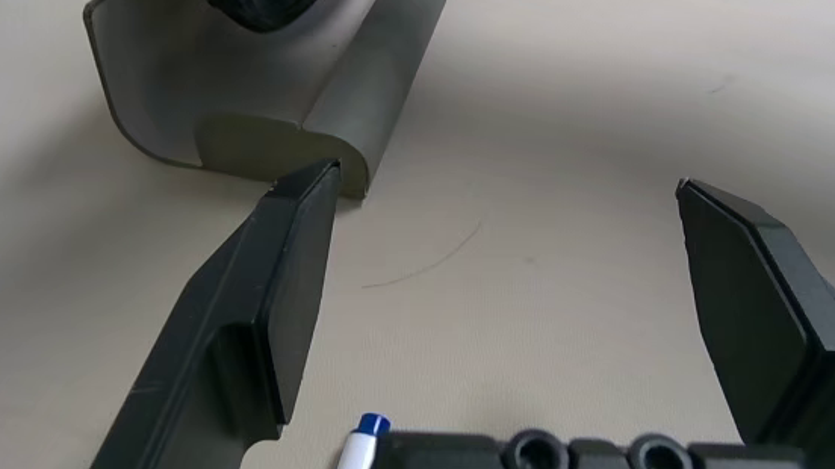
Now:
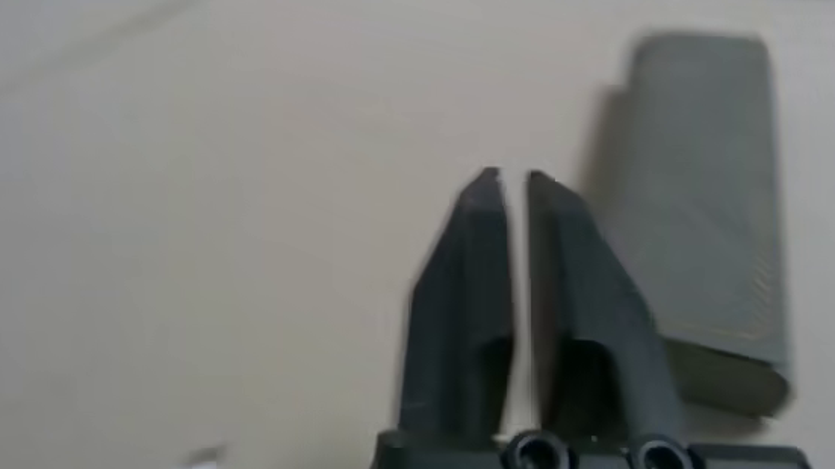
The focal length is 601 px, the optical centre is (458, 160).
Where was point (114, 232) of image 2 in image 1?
out of view
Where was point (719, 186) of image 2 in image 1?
[371, 31]
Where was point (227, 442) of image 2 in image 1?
out of view
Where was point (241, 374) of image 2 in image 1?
out of view
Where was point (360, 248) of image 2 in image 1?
[49, 84]
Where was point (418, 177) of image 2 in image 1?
hidden
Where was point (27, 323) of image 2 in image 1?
out of view
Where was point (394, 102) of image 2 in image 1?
out of view
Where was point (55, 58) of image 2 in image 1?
out of view
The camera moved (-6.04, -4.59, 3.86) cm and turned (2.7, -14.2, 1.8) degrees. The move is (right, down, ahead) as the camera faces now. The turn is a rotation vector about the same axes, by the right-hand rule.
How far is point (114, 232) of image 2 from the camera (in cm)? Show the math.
Match in image 1: out of view, so can't triangulate
Estimated depth ≈ 23.9 cm
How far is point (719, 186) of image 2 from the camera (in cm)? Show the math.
Match in image 1: (371, 31)
Lens distortion: small
Corrected for the turn = (371, 31) rotated by (-2.7, 14.2, -1.8) degrees = (517, 62)
Parallax in x = 517 − 719 = -202 px
Pixels from centre = 517 − 458 = 59 px
Depth = (focal length × move right − pixels from centre × move ahead) / parallax = (601 × (-6.04) − 59 × 3.86) / (-202) = (-3630.04 − 227.74) / (-202) = -3857.78 / (-202) = 19.1 cm
